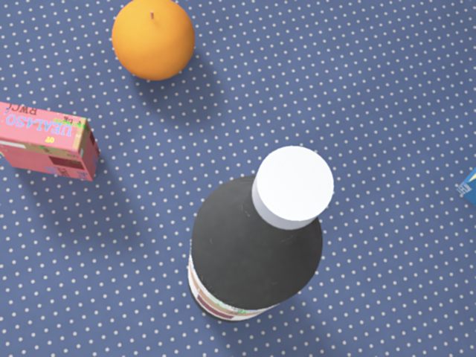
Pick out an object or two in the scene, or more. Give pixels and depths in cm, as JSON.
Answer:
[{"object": "bottle", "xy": [259, 236], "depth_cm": 26.6}]

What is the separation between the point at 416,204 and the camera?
21.69 inches

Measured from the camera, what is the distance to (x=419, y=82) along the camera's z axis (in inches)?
23.18

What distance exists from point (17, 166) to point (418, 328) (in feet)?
1.25

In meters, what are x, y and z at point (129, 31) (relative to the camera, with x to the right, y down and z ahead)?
(-0.094, -0.126, 0.504)

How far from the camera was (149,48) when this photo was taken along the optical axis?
1.651ft

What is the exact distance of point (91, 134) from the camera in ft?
1.59

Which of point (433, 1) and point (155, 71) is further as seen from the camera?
point (433, 1)

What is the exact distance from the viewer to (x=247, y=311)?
14.53 inches

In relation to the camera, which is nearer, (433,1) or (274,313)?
(274,313)

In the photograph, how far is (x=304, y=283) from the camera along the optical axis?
1.080 ft

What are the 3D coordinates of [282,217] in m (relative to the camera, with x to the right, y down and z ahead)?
(0.017, 0.015, 0.224)

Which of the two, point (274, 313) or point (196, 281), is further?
point (274, 313)

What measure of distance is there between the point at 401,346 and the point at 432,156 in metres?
0.18

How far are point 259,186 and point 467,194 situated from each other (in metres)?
0.39

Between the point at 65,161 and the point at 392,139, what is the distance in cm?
30.4

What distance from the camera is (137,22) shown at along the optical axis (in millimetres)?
502

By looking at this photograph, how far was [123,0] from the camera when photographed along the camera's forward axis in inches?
22.98
